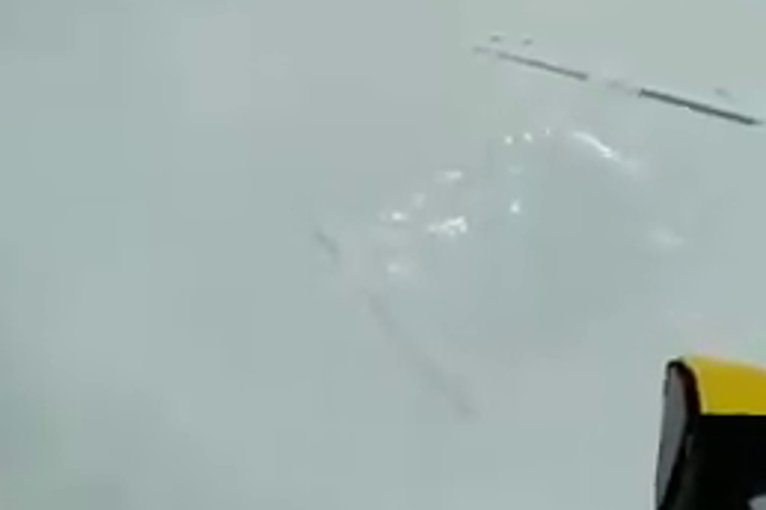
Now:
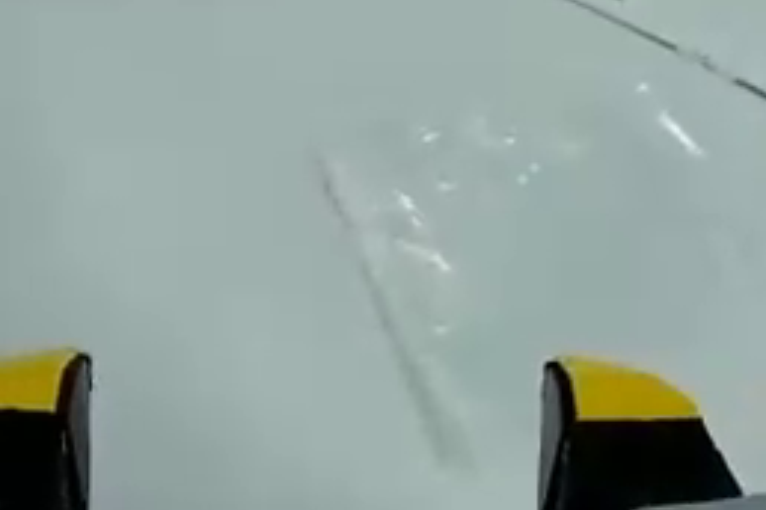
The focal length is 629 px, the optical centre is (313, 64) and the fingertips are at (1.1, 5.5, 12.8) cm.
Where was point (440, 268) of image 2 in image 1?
[435, 290]
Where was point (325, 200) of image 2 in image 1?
[323, 256]
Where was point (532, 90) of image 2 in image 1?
[475, 137]
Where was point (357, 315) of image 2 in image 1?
[379, 336]
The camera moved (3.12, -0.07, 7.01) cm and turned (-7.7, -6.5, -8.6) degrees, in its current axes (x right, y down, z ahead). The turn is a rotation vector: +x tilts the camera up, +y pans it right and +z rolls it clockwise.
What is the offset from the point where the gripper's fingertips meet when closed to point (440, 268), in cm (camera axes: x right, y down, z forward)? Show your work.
Same point in image 1: (435, 290)
Lens distortion: too large to triangulate
Depth ≈ 24.9 cm
Right of the camera ≈ 5.3 cm
Down from the camera ≈ 8.5 cm
Offset = (right, down, depth) - fingertips = (5.3, 8.5, 24.9) - (1.1, 5.5, 12.8) = (4.2, 3.0, 12.1) cm
Between the fingers? no
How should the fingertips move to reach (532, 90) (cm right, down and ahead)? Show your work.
Same point in image 1: (475, 137)
Lens distortion: too large to triangulate
Depth ≈ 36.2 cm
Right of the camera ≈ 13.2 cm
Down from the camera ≈ 1.6 cm
Offset = (right, down, depth) - fingertips = (13.2, 1.6, 36.2) - (1.1, 5.5, 12.8) = (12.1, -3.9, 23.4) cm
Between the fingers? no
